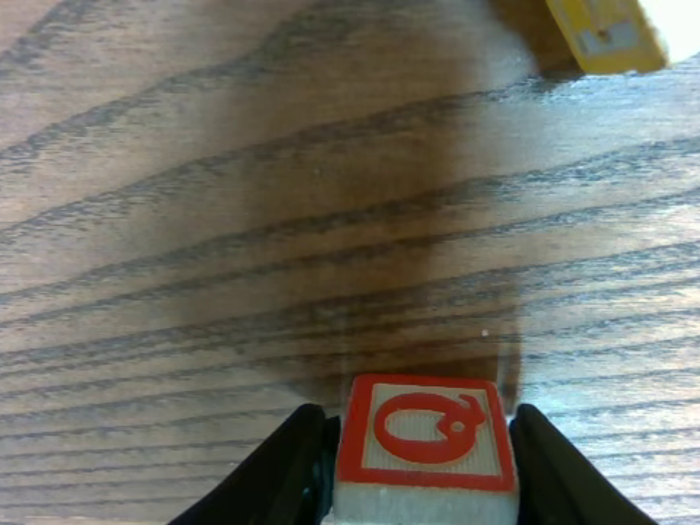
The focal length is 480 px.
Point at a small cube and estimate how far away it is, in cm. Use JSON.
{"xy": [425, 464], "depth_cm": 7.5}
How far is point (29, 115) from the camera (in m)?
0.086
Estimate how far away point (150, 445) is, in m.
0.113
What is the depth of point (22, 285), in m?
0.099
